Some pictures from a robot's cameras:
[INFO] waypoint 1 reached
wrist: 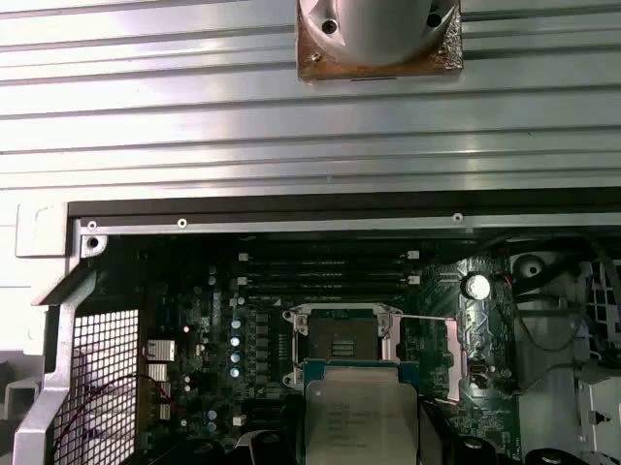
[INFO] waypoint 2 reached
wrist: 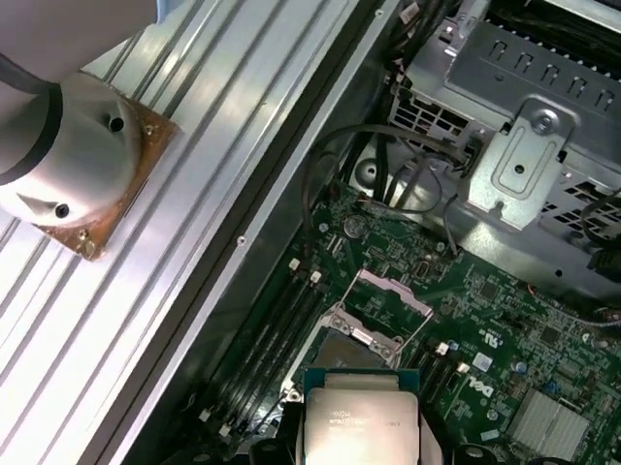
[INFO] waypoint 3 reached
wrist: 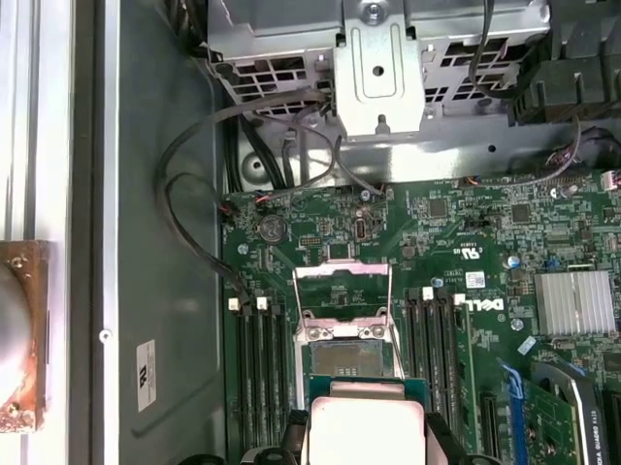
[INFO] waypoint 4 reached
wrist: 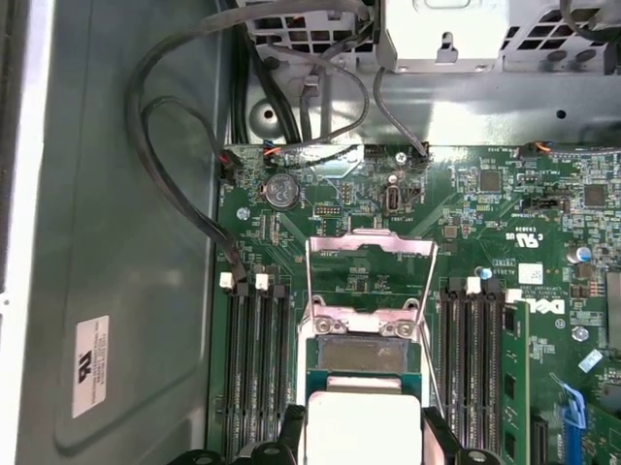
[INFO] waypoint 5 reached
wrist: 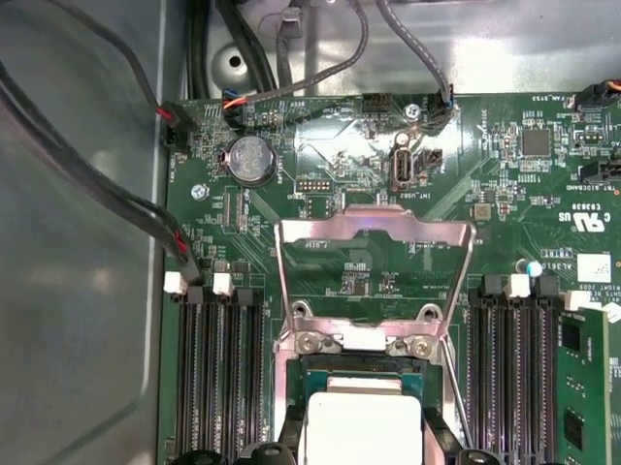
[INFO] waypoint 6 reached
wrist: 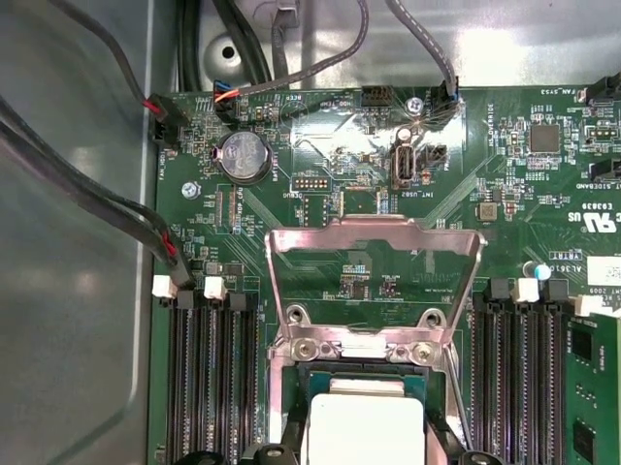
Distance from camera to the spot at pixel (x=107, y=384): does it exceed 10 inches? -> no
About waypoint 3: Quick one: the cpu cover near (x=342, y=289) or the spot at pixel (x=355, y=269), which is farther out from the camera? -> cpu cover near (x=342, y=289)
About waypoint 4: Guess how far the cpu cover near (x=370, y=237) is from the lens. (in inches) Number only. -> 7.0
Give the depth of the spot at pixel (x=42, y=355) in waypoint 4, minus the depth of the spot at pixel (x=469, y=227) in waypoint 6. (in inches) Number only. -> -2.0
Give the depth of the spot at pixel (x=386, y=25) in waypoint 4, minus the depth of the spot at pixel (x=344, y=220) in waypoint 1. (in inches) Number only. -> -1.4
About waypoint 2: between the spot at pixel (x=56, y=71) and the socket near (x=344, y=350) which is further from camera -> socket near (x=344, y=350)
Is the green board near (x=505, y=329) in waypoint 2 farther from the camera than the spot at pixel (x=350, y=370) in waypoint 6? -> yes
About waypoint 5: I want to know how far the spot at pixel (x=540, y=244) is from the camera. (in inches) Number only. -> 6.3
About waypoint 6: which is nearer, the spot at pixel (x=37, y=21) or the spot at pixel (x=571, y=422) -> spot at pixel (x=37, y=21)
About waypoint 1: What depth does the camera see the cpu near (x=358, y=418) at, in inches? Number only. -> 5.9
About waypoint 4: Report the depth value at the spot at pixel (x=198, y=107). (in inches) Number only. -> 8.3
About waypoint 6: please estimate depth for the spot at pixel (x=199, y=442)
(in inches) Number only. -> 6.3
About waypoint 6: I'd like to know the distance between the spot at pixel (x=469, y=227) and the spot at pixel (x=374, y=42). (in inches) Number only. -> 3.7
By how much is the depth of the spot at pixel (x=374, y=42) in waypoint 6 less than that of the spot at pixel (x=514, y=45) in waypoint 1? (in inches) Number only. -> 7.6
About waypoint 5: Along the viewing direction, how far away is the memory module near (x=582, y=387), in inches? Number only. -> 5.3
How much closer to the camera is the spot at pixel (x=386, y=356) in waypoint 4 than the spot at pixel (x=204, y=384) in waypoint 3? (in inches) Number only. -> 1.3
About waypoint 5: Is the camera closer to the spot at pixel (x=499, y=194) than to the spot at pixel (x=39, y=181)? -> no
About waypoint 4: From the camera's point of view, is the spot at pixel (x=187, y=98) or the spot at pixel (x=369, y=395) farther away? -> spot at pixel (x=187, y=98)
